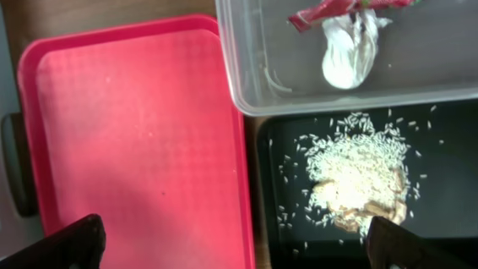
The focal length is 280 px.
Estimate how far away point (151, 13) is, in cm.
33.5
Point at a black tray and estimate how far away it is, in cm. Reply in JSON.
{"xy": [460, 209], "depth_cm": 29.0}
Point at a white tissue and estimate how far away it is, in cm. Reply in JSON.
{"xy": [351, 38], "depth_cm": 26.1}
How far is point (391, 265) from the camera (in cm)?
8.1
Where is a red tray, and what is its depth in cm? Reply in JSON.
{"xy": [135, 128], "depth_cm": 35.4}
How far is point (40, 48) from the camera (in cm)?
35.9
